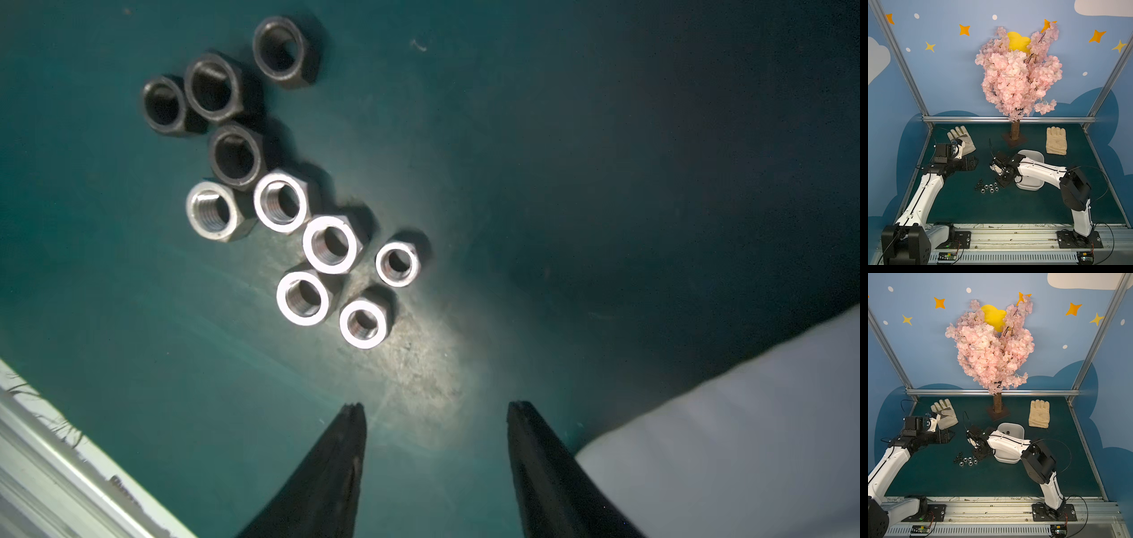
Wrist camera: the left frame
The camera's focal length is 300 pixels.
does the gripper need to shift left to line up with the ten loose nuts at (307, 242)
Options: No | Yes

Yes

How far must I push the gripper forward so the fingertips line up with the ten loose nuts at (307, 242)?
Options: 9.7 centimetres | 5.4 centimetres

5.4 centimetres

